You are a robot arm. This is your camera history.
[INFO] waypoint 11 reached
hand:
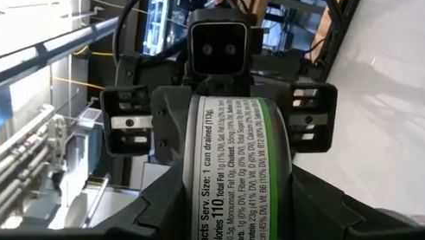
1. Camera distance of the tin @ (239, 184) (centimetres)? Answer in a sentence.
In camera coordinates, the tin @ (239, 184) has a depth of 8cm.
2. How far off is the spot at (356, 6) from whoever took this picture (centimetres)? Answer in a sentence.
From where the picture was taken, the spot at (356, 6) is about 74cm away.
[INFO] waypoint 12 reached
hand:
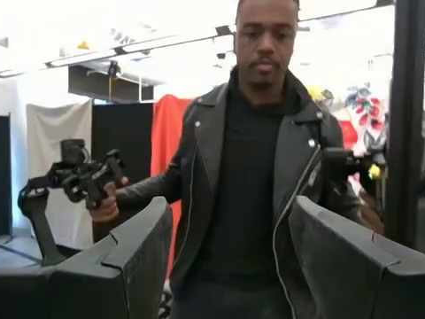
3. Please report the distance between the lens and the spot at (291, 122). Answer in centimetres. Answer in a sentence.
Relative to the camera, the spot at (291, 122) sits at a depth of 61cm.
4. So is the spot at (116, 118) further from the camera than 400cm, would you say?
No
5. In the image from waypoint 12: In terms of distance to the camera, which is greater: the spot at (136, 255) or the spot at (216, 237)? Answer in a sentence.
Comparing the spot at (216, 237) and the spot at (136, 255), the more distant object is the spot at (216, 237).
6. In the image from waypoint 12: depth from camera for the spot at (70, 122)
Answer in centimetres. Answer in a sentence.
The spot at (70, 122) sits 285cm from the camera.
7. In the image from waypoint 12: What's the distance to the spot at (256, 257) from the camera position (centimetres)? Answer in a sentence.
In camera coordinates, the spot at (256, 257) has a depth of 64cm.
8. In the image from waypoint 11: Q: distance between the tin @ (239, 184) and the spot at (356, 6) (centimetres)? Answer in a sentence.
distance from the tin @ (239, 184) to the spot at (356, 6) is roughly 81cm
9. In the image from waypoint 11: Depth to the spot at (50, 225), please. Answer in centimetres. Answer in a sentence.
From where the picture was taken, the spot at (50, 225) is about 341cm away.
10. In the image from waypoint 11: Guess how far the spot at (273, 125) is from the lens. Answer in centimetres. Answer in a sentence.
Seen from the camera, the spot at (273, 125) lies at a depth of 10cm.
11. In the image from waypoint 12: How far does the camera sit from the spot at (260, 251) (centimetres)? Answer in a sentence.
The spot at (260, 251) is at a depth of 63cm.
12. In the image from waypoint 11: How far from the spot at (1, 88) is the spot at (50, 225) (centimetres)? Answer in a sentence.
Between the spot at (50, 225) and the spot at (1, 88), the distance is 240cm.
